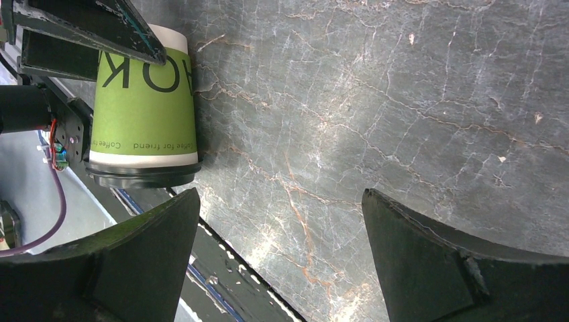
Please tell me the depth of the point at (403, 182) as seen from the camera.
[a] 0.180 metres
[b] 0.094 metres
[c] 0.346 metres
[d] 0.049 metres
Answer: a
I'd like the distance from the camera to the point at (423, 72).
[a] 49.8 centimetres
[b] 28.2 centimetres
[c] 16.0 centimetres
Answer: c
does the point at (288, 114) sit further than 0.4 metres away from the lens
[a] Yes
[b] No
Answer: b
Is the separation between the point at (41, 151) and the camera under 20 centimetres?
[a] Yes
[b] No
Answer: b
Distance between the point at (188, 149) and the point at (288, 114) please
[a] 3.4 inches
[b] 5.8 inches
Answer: a
